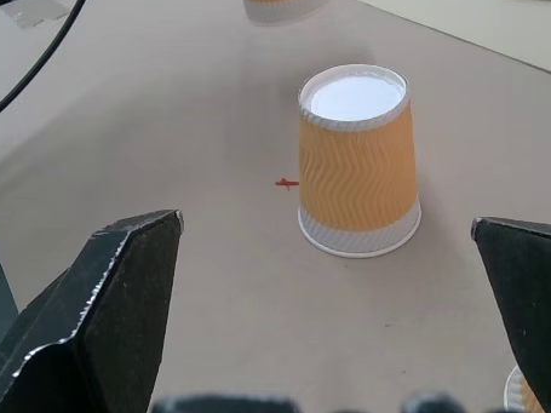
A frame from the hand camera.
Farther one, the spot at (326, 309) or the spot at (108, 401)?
the spot at (326, 309)
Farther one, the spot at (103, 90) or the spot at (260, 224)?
the spot at (103, 90)
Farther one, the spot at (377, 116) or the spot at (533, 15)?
the spot at (533, 15)
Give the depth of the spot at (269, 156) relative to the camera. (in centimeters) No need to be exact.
roughly 32 centimetres
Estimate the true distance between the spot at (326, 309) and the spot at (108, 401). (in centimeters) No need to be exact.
roughly 18 centimetres
